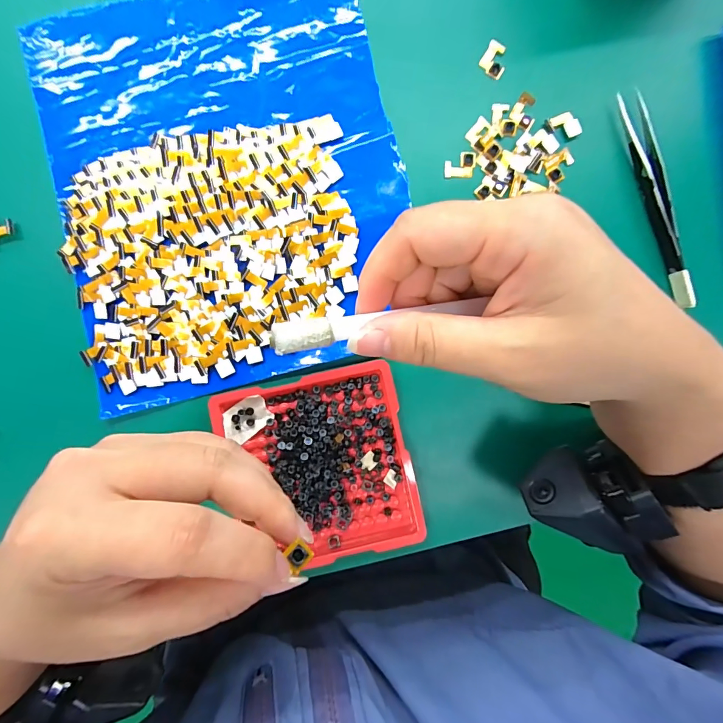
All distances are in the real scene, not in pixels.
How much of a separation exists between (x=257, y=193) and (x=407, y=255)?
0.431ft

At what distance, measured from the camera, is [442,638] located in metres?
0.229

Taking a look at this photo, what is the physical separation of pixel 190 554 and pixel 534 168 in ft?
0.823

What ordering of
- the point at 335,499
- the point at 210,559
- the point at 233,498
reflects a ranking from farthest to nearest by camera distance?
the point at 335,499 → the point at 233,498 → the point at 210,559

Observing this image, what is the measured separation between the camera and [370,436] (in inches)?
8.41

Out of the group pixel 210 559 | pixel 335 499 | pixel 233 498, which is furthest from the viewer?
pixel 335 499

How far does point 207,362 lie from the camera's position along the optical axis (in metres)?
0.211

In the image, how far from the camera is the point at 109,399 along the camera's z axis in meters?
0.213

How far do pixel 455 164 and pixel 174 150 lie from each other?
0.161 m

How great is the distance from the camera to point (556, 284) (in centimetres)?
11.3

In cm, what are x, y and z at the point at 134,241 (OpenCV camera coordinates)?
(-12.8, -6.8, 21.6)

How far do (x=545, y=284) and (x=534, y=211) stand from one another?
0.070ft

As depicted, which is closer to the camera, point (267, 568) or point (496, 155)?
point (267, 568)

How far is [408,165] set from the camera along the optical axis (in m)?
0.223

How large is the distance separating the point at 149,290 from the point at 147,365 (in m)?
0.043

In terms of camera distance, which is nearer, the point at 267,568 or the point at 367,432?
the point at 267,568

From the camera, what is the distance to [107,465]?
0.124 meters

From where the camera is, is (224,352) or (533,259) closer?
(533,259)

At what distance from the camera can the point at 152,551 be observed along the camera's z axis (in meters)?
0.101

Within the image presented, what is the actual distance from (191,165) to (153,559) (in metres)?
0.205

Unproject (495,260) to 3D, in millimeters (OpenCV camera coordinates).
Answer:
(42, -31, 118)

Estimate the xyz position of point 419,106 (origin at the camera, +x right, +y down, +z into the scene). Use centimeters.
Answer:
(3.4, -15.0, 22.5)

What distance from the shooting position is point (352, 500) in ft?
0.696
